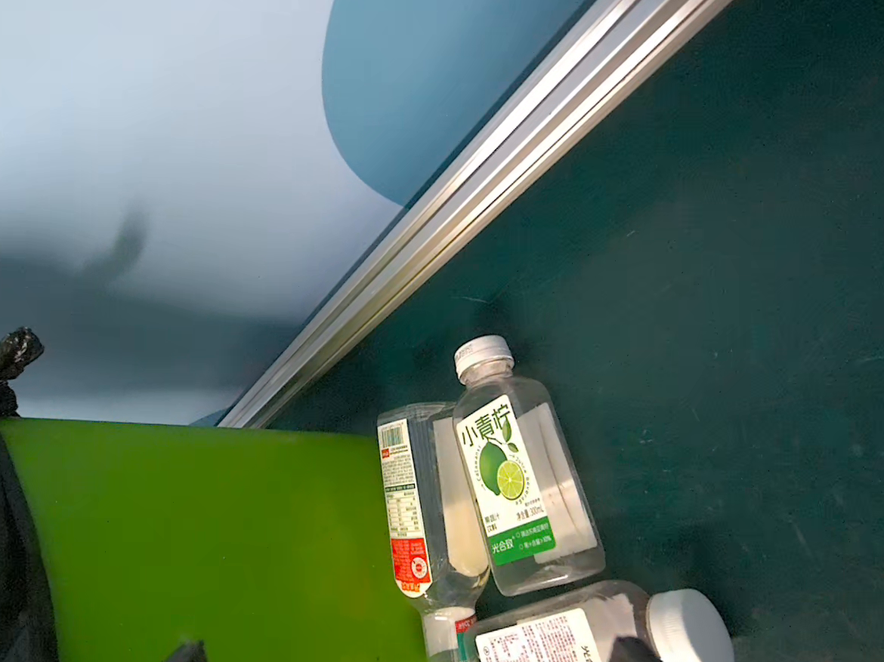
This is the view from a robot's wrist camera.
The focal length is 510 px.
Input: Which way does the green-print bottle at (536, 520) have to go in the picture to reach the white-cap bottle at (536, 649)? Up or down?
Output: down
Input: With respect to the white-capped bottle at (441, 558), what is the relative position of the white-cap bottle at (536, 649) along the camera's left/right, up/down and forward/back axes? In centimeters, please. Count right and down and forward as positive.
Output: (5.0, 3.1, -5.9)
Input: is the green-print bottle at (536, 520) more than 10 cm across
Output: No.
